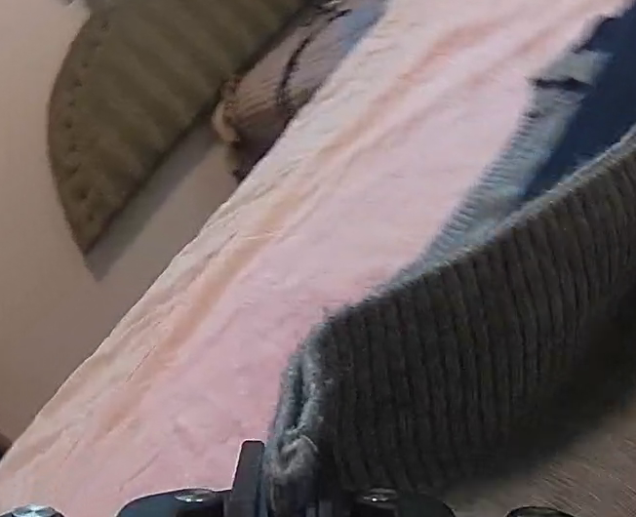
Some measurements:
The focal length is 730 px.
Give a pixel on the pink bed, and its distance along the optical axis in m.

column 293, row 219, 0.56 meters

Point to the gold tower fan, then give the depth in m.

not in the image

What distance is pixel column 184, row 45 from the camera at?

1.48 meters

